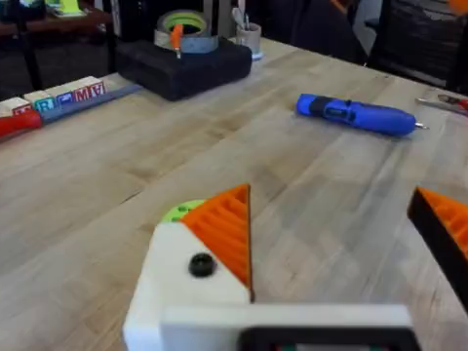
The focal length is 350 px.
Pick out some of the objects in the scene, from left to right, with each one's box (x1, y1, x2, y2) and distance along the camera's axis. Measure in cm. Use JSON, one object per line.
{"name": "wooden letter block", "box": [24, 91, 57, 112], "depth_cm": 54.2}
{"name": "wooden letter block", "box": [46, 83, 74, 107], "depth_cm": 56.3}
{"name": "wooden letter block", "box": [72, 87, 91, 102], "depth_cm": 58.4}
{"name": "wooden letter block", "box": [79, 76, 106, 98], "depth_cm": 60.5}
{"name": "black case", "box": [117, 38, 252, 100], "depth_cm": 61.8}
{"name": "roll of tape", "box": [154, 10, 218, 54], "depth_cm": 67.2}
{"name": "yellow-green round object", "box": [161, 200, 205, 222], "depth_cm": 38.1}
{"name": "yellow-green round object", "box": [161, 10, 208, 31], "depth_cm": 72.8}
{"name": "white pen cup", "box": [236, 22, 263, 60], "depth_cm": 83.2}
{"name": "blue electric screwdriver", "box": [296, 94, 428, 136], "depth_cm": 59.6}

